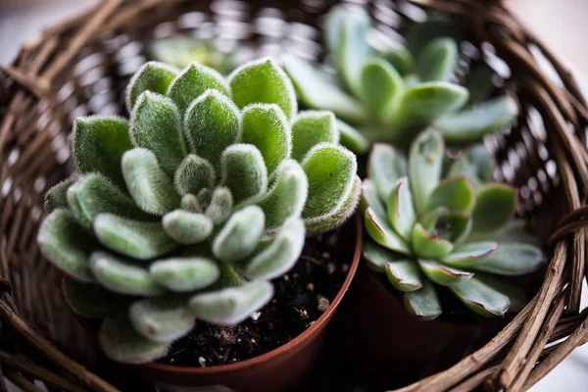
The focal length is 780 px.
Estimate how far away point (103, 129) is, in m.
0.22
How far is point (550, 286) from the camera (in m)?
0.23
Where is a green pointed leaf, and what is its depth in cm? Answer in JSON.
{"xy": [354, 47], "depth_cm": 28.7}
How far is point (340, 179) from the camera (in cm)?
21.4
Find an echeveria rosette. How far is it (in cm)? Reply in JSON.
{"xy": [191, 202], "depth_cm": 21.5}
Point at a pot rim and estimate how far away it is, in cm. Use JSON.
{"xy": [292, 342], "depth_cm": 22.0}
